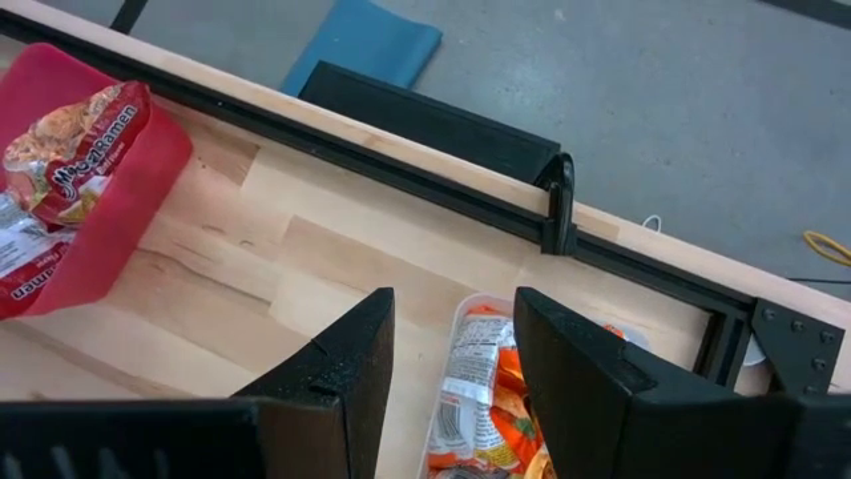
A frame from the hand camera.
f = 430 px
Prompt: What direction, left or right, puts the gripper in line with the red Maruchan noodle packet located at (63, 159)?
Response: left

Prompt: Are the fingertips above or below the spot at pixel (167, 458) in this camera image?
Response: above

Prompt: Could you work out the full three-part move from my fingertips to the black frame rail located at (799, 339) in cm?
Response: 25.7 right, 11.8 down and 16.4 forward

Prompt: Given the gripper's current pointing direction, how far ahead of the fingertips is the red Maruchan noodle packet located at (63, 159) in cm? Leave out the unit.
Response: 19.9

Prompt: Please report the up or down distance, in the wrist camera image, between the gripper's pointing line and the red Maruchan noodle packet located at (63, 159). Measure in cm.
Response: 0.4 up

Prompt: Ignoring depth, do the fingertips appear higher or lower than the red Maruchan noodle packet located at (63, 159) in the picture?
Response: lower

